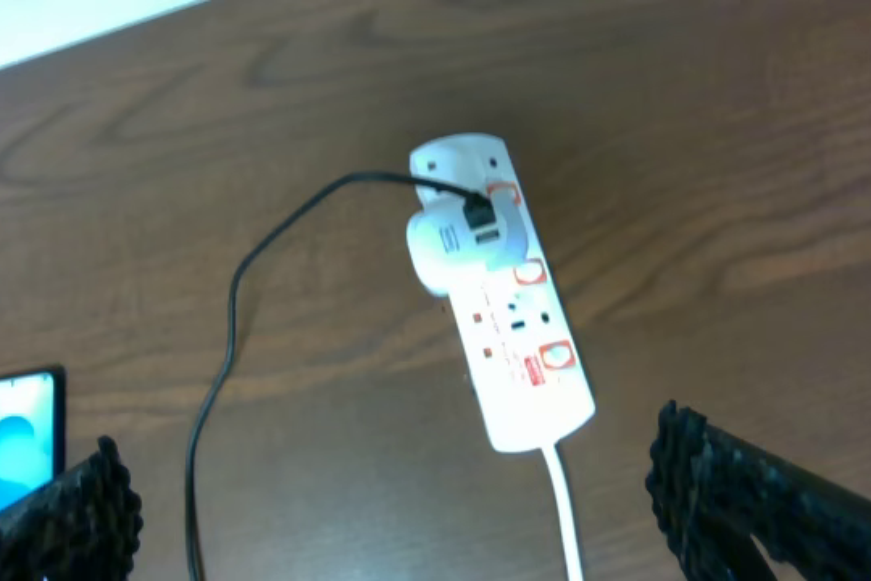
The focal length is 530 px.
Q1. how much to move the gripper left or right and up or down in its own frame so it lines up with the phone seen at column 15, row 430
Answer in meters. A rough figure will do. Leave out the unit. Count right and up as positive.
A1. (-0.26, -0.18)

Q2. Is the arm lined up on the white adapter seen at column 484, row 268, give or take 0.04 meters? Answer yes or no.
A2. no

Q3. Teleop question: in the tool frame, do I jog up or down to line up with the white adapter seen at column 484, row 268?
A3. down

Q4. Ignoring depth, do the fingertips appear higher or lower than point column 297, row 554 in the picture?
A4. higher

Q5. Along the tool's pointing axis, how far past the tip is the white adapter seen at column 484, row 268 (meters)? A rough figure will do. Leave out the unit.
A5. 0.21

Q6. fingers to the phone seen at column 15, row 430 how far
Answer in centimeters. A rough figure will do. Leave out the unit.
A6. 39

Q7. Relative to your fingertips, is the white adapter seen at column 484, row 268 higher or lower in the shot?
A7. higher

